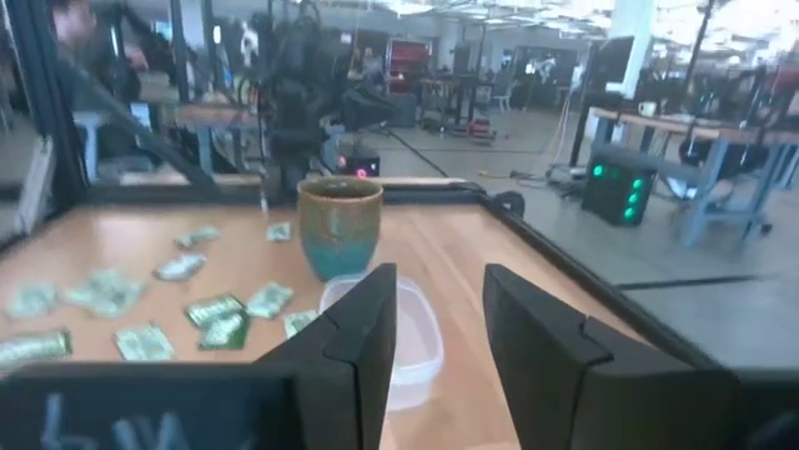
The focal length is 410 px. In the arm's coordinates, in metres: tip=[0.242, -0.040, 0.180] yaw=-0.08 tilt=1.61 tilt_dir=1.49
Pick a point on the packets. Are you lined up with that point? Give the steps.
Packets: pixel (220, 310)
Spot straight below the gripper: below the image
Error right in the image ≈ -0.182 m
Error up in the image ≈ 0.269 m
Image right, in the arm's axes = (cos(yaw), sin(yaw)) = (cos(-0.08), sin(-0.08)) = (0.997, -0.080)
Image up, in the arm's axes = (-sin(yaw), cos(yaw)) = (0.080, 0.997)
Move = error right × image right + error up × image up = -0.182 × (0.997, -0.080) + 0.269 × (0.080, 0.997) = (-0.160, 0.283) m
New position = tip + move = (0.242, -0.040) + (-0.160, 0.283) = (0.082, 0.243) m
Distance to move = √((-0.160)² + 0.283²) = 0.325 m
Lined up (within 0.02 m)? 0.325 ≥ 0.02, so no
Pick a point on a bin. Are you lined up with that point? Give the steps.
Bin: pixel (406, 331)
Spot straight below the gripper: below the image
Error right in the image ≈ 0.010 m
Error up in the image ≈ 0.242 m
Image right, in the arm's axes = (cos(yaw), sin(yaw)) = (cos(-0.08), sin(-0.08)) = (0.997, -0.080)
Image up, in the arm's axes = (-sin(yaw), cos(yaw)) = (0.080, 0.997)
Move = error right × image right + error up × image up = 0.010 × (0.997, -0.080) + 0.242 × (0.080, 0.997) = (0.029, 0.240) m
New position = tip + move = (0.242, -0.040) + (0.029, 0.240) = (0.271, 0.200) m
Distance to move = √(0.029² + 0.240²) = 0.242 m
Lined up (within 0.02 m)? 0.242 ≥ 0.02, so no
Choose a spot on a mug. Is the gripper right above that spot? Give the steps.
Mug: pixel (337, 225)
Spot straight below the gripper: below the image
Error right in the image ≈ -0.070 m
Error up in the image ≈ 0.315 m
Image right, in the arm's axes = (cos(yaw), sin(yaw)) = (cos(-0.08), sin(-0.08)) = (0.997, -0.080)
Image up, in the arm's axes = (-sin(yaw), cos(yaw)) = (0.080, 0.997)
Move = error right × image right + error up × image up = -0.070 × (0.997, -0.080) + 0.315 × (0.080, 0.997) = (-0.045, 0.320) m
New position = tip + move = (0.242, -0.040) + (-0.045, 0.320) = (0.197, 0.280) m
Distance to move = √((-0.045)² + 0.320²) = 0.323 m
Lined up (within 0.02 m)? 0.323 ≥ 0.02, so no
